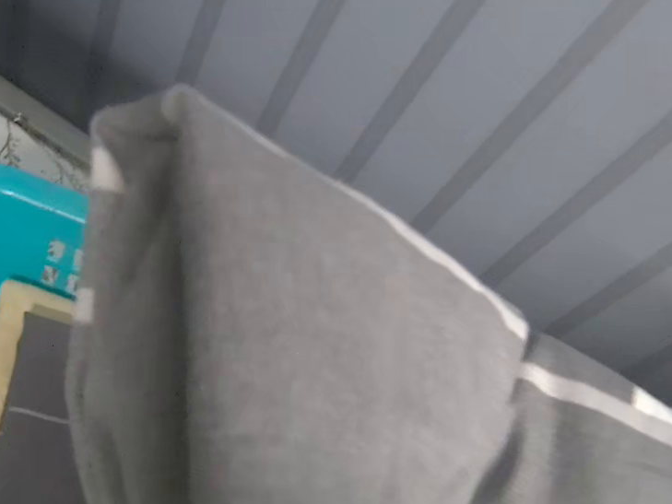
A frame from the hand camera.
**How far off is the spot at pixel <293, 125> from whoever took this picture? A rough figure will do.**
~0.40 meters

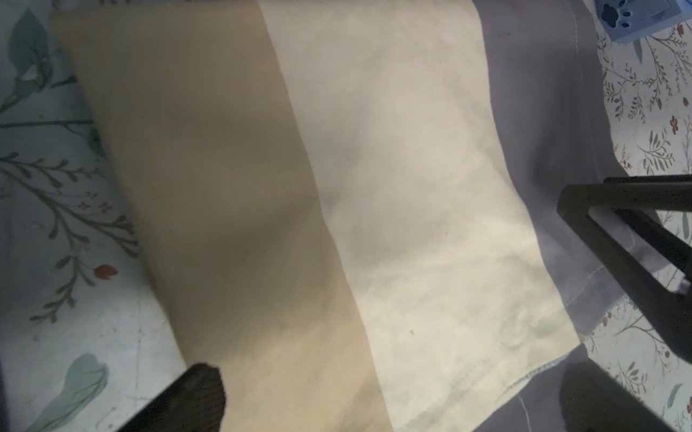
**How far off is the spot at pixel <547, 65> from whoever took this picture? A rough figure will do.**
~0.19 meters

